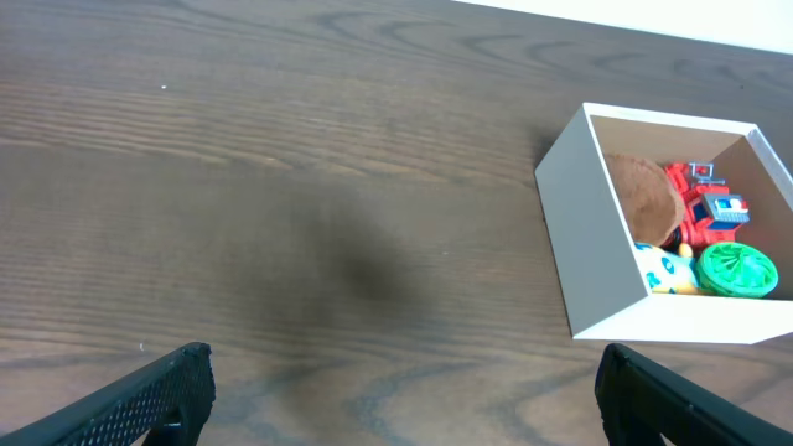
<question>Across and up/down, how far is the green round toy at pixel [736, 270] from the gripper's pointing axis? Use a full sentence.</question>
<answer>The alignment correction needed for the green round toy at pixel [736, 270] in the gripper frame is 279 mm to the right and 107 mm down.</answer>
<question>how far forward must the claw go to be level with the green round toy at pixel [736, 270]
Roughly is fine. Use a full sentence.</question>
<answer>The green round toy at pixel [736, 270] lies ahead of the gripper tips, along the gripper axis, by 209 mm.</answer>
